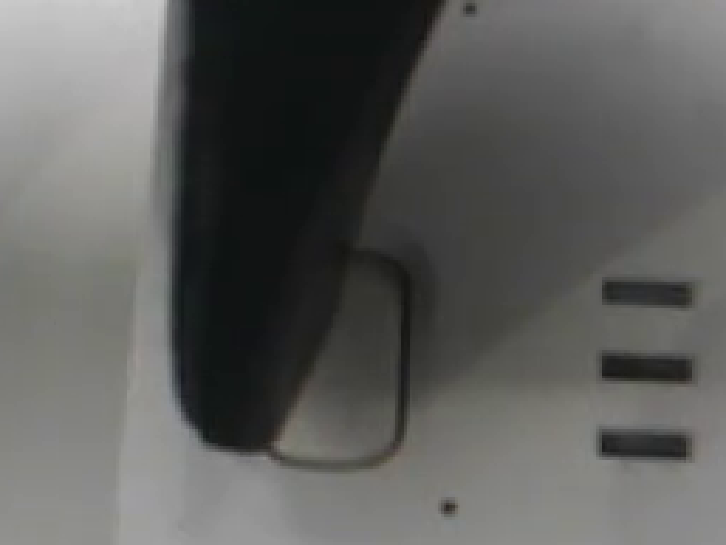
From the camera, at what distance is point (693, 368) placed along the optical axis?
0.355ft

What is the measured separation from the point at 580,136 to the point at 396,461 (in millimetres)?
31

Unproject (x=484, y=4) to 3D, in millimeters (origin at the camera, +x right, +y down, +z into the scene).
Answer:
(10, -23, 119)

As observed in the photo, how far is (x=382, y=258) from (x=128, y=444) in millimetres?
24

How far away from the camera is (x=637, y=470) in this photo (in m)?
0.106

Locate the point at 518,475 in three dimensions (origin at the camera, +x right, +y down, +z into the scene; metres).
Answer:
(0.012, 0.016, 0.106)

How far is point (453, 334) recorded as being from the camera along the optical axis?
109mm

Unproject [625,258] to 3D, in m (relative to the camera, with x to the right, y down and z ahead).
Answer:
(0.021, -0.001, 0.111)

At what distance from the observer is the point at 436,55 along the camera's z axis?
118mm

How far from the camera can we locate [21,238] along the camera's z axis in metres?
0.142

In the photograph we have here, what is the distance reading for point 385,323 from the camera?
0.110m

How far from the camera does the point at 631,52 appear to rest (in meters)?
0.116

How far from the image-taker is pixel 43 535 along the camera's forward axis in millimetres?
134

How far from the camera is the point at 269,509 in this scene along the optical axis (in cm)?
10.6

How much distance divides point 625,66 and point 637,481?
0.116 ft
